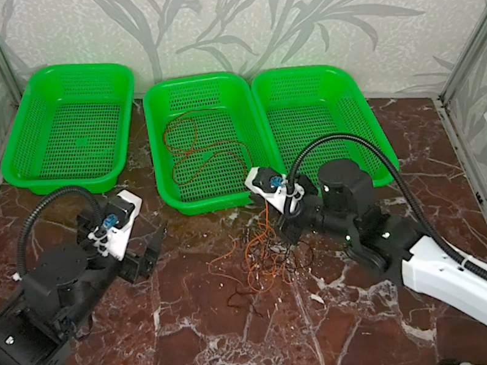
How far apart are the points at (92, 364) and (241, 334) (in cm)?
27.6
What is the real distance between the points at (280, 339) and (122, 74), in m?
0.74
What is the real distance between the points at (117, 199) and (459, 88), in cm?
104.4
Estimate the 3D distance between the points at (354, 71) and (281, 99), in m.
0.22
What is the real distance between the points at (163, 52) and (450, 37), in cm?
73.4
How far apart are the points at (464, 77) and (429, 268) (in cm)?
83.4
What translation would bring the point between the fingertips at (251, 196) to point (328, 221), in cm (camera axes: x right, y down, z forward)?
10.2, 2.0, -12.6
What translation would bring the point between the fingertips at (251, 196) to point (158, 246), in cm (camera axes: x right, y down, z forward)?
-14.6, 5.3, -14.0
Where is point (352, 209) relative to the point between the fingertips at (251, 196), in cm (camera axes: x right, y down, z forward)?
12.1, -0.6, -17.6
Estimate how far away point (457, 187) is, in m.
1.06
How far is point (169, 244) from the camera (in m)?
0.96
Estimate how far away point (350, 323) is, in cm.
85.8
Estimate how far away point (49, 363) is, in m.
0.52
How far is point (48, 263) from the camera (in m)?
0.53
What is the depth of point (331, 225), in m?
0.65
